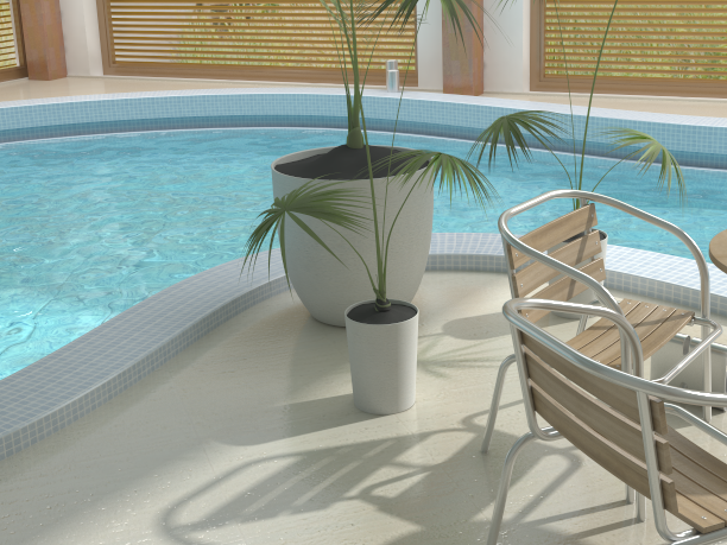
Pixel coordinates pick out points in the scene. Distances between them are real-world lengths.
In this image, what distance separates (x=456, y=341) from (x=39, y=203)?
4336mm

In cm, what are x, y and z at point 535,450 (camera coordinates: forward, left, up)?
(325, -53, -54)

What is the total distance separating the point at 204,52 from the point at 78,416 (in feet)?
28.2

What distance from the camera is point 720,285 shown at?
14.3 feet

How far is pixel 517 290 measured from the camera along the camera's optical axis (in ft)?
9.90

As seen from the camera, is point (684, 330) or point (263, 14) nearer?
point (684, 330)

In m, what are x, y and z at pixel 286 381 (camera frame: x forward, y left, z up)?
(3.80, 0.27, -0.39)

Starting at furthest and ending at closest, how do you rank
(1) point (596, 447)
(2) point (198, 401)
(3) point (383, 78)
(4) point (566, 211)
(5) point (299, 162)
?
(3) point (383, 78), (4) point (566, 211), (5) point (299, 162), (2) point (198, 401), (1) point (596, 447)

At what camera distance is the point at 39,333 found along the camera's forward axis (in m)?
5.07

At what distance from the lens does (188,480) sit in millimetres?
3164

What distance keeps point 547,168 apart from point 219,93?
3.48 m

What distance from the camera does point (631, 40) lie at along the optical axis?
31.5ft

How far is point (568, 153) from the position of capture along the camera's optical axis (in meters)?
8.38

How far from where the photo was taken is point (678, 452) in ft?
8.11

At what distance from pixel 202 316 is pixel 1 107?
611 cm

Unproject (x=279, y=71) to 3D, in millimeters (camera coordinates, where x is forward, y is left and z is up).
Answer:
(11006, 881, 2113)

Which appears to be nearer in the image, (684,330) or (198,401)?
(198,401)

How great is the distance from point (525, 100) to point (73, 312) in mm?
5324

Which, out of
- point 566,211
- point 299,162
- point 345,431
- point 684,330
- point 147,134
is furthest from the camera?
point 147,134

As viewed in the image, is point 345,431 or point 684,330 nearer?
point 345,431

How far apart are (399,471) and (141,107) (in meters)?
7.33

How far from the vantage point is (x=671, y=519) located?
286 cm

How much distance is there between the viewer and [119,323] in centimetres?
419
